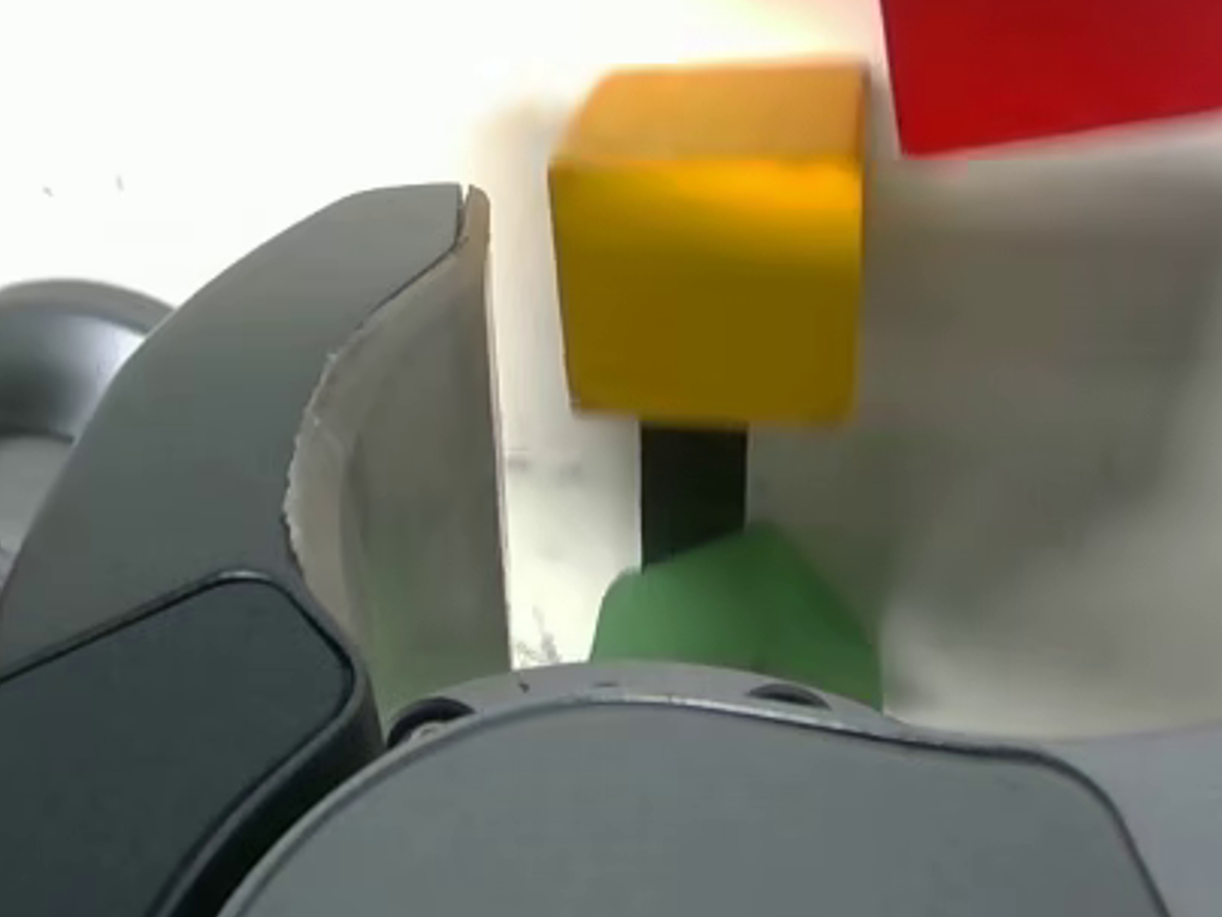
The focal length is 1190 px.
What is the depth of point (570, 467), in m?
0.233
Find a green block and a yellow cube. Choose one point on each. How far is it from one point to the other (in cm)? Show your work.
Green block: at (730, 606), depth ≈ 21.1 cm
Yellow cube: at (709, 186), depth ≈ 15.0 cm
Gap across the image ≈ 7.1 cm
Depth gap = 21.1 - 15.0 = 6.1 cm
Straight-line distance = sqrt(gap across the image^2 + depth gap^2) = sqrt(7.1^2 + 6.1^2) = 9.4 cm
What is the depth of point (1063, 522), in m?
0.208
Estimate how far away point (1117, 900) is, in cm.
5.0
